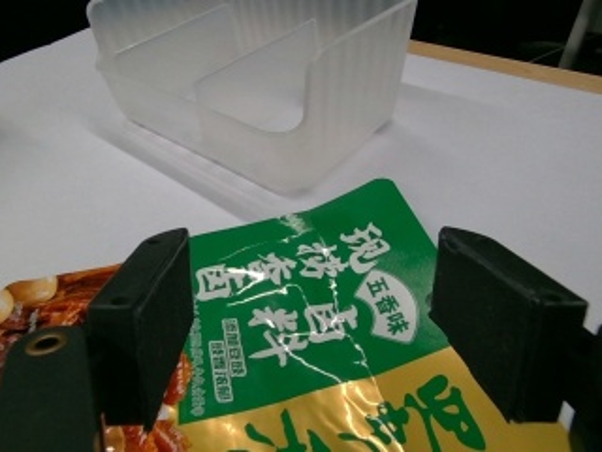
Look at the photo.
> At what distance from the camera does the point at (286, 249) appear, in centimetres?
22.0 centimetres
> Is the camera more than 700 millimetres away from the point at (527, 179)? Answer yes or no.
no
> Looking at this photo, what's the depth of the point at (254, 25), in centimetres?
36.5 centimetres
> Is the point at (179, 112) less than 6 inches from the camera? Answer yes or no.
no
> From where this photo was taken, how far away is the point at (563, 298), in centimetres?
7.1 centimetres
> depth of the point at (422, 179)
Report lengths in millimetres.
274 millimetres
